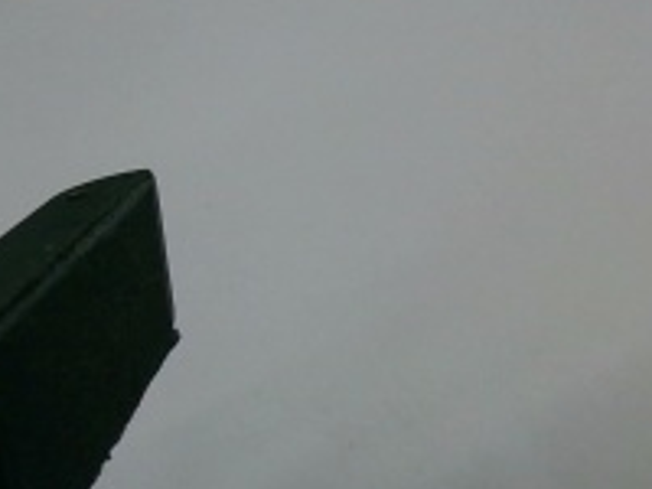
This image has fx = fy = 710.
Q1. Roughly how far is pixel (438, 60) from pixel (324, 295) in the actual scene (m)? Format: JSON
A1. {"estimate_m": 0.134}

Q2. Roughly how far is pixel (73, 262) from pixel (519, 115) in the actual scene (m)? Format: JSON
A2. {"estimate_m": 0.217}

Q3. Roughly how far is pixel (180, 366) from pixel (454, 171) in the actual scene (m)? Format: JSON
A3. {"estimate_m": 0.112}

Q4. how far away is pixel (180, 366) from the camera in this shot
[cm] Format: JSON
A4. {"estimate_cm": 20.0}

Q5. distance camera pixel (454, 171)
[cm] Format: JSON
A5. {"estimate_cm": 24.4}

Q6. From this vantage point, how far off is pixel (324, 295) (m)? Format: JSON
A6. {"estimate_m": 0.211}

